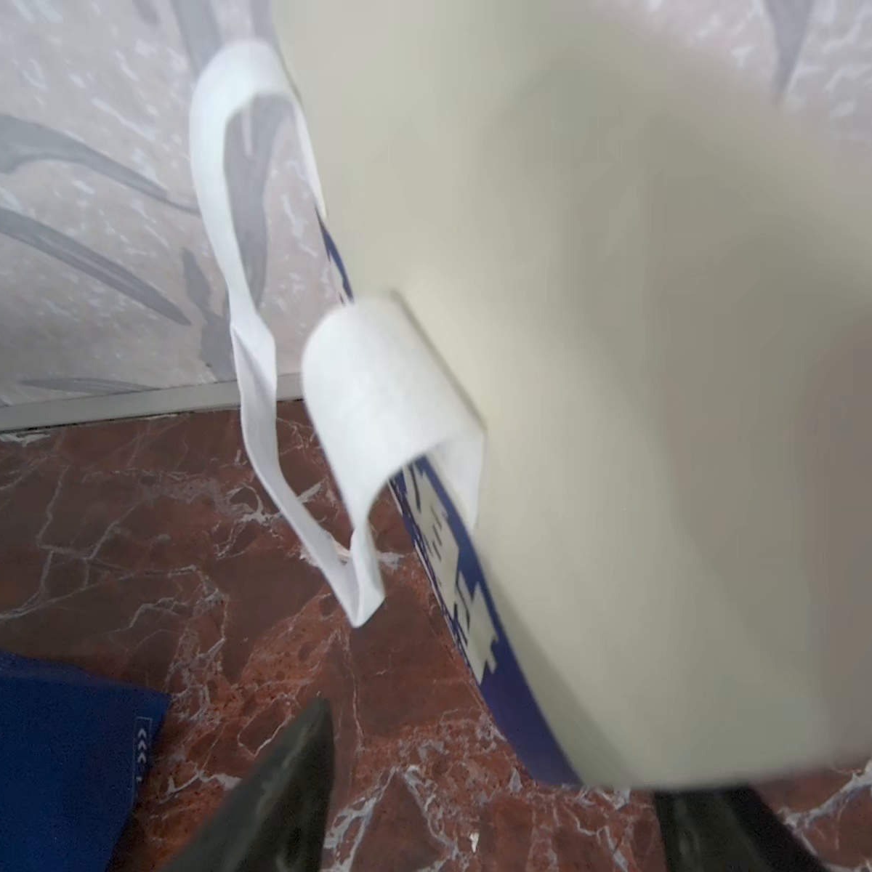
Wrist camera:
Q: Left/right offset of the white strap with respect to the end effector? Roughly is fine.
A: Approximately 2 cm to the left.
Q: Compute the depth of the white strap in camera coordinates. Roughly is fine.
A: The white strap sits about 7 cm away.
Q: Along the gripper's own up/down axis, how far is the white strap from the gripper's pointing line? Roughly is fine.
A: A correction of 7 cm up.
